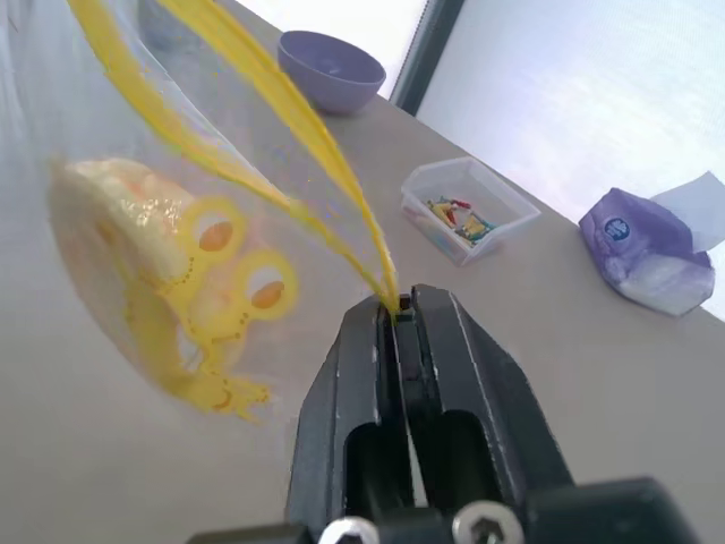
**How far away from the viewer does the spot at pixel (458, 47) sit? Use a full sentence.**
Seen from the camera, the spot at pixel (458, 47) lies at a depth of 81.3 cm.

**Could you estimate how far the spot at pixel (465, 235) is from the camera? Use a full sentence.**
The spot at pixel (465, 235) lies at roughly 44.1 cm from the camera.

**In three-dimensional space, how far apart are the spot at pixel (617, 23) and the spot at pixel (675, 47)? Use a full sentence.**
The actual distance between the spot at pixel (617, 23) and the spot at pixel (675, 47) is close to 8.5 cm.

